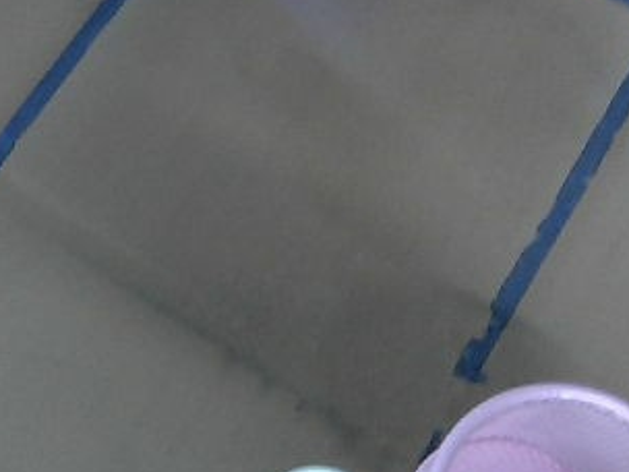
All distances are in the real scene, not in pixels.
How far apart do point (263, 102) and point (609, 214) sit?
16.9 centimetres

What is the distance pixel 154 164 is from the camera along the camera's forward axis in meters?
0.45

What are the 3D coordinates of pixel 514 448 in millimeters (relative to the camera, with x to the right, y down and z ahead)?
(82, 88, 398)

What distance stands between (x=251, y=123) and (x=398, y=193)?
7.8 cm

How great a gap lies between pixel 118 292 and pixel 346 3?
0.601ft

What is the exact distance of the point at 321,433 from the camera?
16.22 inches

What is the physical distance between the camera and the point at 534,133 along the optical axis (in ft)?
1.52

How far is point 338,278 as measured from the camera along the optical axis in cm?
43.5

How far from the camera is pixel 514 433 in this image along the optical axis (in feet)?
1.24

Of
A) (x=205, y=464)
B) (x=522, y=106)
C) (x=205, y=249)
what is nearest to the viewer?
(x=205, y=464)

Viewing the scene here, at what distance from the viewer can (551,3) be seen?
0.48 metres

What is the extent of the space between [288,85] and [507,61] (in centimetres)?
10.7

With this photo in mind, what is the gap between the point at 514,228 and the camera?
446mm

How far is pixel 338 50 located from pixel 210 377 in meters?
0.17

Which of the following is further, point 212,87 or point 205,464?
point 212,87

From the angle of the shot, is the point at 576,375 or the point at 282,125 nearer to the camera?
the point at 576,375

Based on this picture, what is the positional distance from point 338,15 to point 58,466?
0.829 ft

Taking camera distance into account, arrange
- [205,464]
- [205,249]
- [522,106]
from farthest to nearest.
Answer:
[522,106] > [205,249] > [205,464]

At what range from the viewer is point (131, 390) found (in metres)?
0.41

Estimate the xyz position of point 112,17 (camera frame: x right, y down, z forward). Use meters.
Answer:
(-0.100, -0.109, 0.475)

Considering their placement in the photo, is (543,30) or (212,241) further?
(543,30)

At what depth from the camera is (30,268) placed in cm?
43.1

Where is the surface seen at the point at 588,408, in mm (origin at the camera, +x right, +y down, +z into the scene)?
(92, 58, 328)
